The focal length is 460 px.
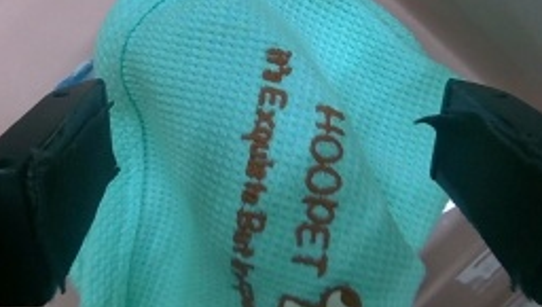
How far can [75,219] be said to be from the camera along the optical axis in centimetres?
8.5

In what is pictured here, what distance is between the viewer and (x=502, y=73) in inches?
6.61

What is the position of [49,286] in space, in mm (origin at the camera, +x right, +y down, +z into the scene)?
(-37, 22, 76)

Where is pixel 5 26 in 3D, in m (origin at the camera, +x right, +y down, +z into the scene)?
(-0.107, -0.051, 0.174)

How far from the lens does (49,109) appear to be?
87 millimetres

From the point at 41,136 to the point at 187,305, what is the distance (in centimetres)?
8.1

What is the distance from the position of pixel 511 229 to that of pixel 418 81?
6.2cm

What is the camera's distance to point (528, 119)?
0.086 meters

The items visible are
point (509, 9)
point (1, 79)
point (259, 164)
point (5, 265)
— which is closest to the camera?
point (5, 265)

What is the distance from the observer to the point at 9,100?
0.172 m

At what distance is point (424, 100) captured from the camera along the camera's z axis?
0.439 ft

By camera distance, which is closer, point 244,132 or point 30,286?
point 30,286

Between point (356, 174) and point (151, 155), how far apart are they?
0.197ft

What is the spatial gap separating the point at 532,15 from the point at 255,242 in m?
0.108

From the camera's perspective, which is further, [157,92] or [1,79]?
[1,79]

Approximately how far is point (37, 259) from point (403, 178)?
0.306 feet

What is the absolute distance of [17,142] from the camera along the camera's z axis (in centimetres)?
7.5

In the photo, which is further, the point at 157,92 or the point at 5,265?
the point at 157,92

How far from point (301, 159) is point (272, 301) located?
0.041 metres

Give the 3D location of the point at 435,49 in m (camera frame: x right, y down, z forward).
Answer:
(0.061, -0.039, 0.172)

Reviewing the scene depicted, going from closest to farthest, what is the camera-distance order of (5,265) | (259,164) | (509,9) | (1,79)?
(5,265), (259,164), (509,9), (1,79)

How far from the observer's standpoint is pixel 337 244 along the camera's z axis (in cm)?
12.1

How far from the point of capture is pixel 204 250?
13.3cm
